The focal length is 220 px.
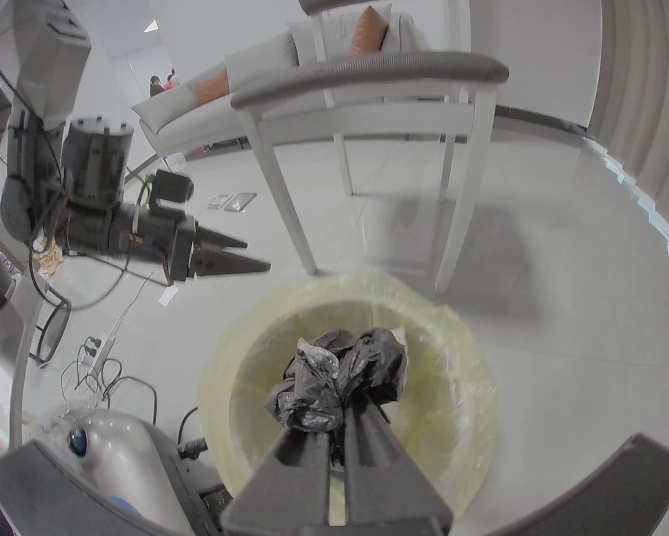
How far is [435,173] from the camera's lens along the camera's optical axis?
0.803 metres

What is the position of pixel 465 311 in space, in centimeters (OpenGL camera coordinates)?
(28.9, -9.6, -43.6)

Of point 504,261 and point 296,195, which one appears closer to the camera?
point 504,261

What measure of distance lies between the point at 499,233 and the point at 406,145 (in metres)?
0.705

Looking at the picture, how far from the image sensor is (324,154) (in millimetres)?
1109

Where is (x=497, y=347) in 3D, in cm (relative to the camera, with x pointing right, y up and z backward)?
(33.3, -16.2, -37.0)

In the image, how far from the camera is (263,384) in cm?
21.2

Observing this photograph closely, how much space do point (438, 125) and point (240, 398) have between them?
0.377 meters

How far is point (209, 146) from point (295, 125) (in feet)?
7.453

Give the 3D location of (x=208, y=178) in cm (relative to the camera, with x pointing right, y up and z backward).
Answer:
(-83.8, 59.9, -128.1)

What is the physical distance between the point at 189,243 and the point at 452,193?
31.65 inches

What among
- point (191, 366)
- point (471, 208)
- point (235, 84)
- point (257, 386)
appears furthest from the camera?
point (235, 84)

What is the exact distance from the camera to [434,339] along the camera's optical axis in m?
0.191

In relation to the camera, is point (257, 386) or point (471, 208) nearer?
point (257, 386)

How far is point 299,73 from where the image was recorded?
221 millimetres

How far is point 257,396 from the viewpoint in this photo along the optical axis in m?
0.200

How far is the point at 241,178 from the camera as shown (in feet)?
3.690

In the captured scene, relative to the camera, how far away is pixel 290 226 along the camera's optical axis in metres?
0.466

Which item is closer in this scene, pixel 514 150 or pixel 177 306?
pixel 177 306

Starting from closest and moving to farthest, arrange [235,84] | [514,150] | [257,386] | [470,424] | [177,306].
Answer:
[470,424] → [257,386] → [177,306] → [514,150] → [235,84]

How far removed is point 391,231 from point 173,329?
0.719 m

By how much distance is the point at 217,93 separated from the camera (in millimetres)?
1573

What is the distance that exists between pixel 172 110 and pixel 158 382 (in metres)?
2.458
